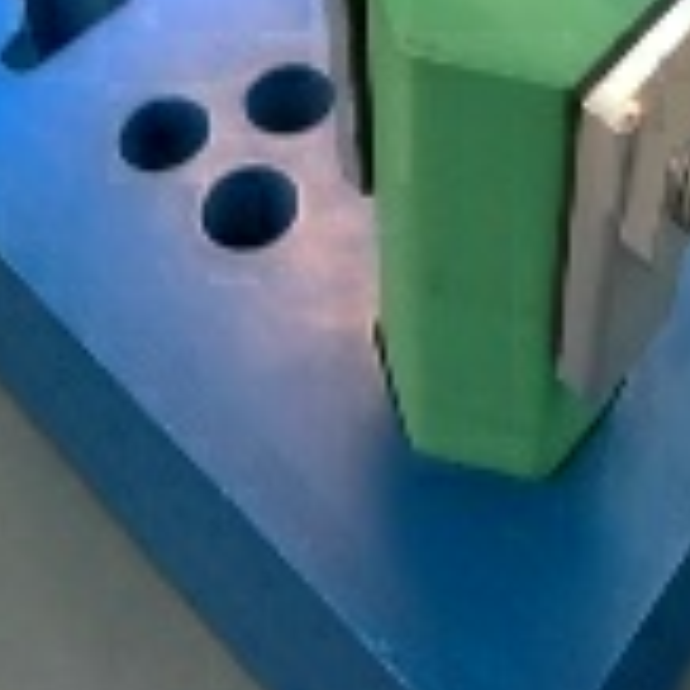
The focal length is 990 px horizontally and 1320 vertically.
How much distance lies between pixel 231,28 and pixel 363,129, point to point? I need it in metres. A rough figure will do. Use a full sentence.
Measured in 3D, the distance from pixel 231,28 to pixel 363,129 is 0.09 m.
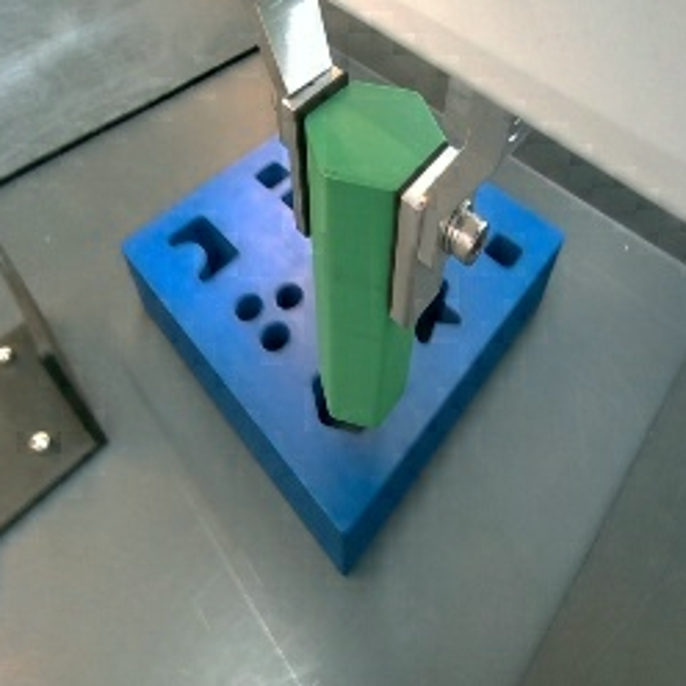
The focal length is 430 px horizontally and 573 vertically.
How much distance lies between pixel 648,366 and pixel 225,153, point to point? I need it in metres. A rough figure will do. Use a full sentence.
Measured in 3D, the distance from pixel 648,366 to pixel 225,153 is 0.41 m.
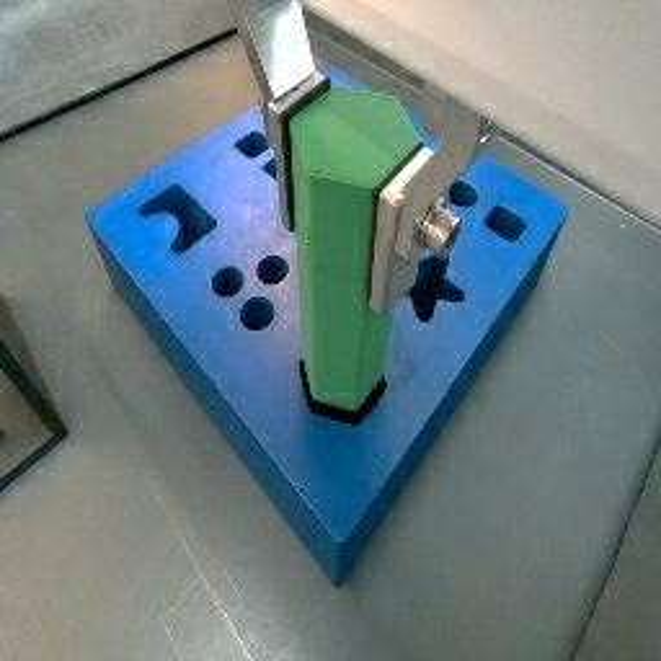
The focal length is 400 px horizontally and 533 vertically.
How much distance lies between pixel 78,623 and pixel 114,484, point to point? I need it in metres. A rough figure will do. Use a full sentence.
Measured in 3D, the distance from pixel 78,623 to pixel 114,484 is 0.05 m.
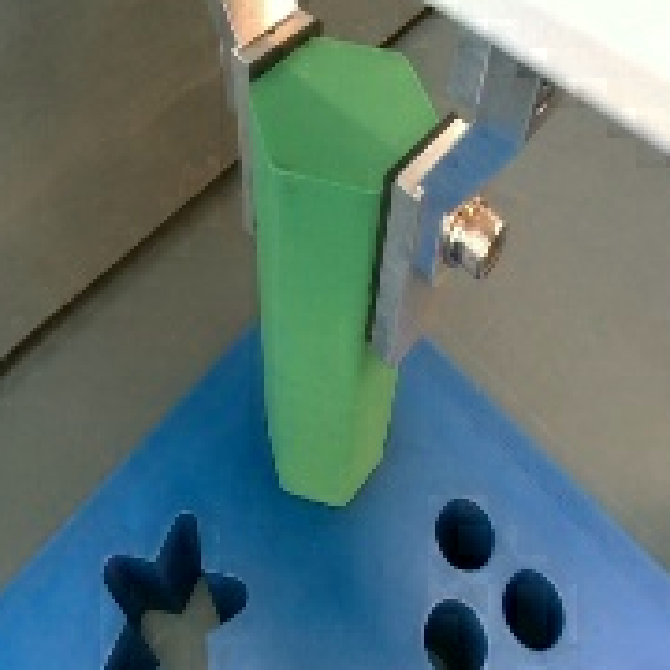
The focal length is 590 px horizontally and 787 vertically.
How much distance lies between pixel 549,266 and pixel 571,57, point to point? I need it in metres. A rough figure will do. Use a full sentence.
Measured in 3D, the distance from pixel 549,266 to pixel 571,57 is 0.25 m.
